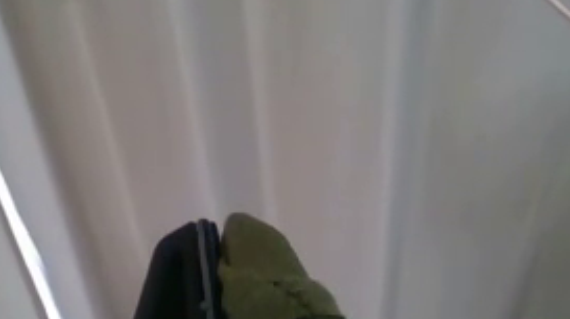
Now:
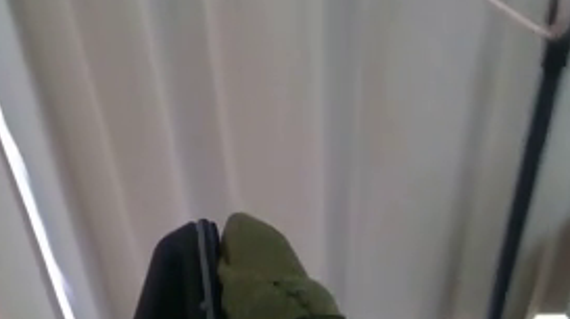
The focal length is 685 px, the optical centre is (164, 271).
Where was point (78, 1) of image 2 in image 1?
[102, 58]
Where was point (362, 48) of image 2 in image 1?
[435, 104]
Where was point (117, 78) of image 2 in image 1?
[148, 146]
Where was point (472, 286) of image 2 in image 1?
out of view
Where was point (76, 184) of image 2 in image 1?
[97, 265]
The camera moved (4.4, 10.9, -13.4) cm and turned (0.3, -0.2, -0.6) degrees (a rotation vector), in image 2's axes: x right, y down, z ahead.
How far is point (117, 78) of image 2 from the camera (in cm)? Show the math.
In image 1: (148, 146)
Lens distortion: small
With the camera's turn undone = (148, 146) rotated by (-0.3, 0.2, 0.6) degrees = (152, 150)
Parallax in y = 150 - 78 = 72 px
Pixels from centre = 150 - 271 = -121 px
Depth = (focal length * move down - pixels from centre * move ahead) / parallax = (685 * 10.9 - (-121) * (-13.4)) / 72 = (7466.5 - 1621.4) / 72 = 5845.1 / 72 = 81.2 cm
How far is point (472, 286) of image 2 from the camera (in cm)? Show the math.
In image 1: out of view, so can't triangulate
Depth: about 119.4 cm
